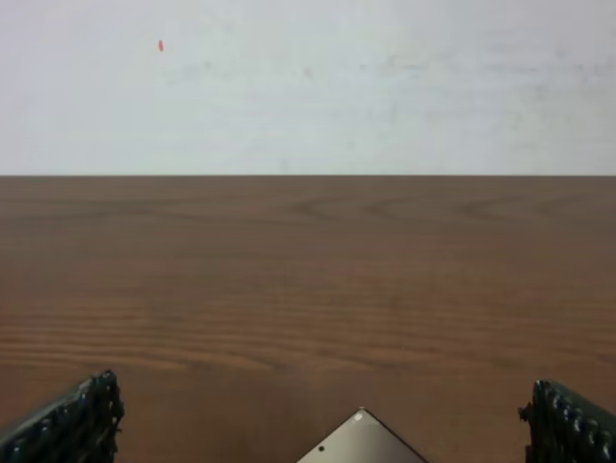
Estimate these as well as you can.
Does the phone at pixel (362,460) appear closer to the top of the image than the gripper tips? no
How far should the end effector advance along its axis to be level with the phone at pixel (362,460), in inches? 3.9 in
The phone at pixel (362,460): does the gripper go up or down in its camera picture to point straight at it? down
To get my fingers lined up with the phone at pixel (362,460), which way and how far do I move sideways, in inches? 0.6 in right
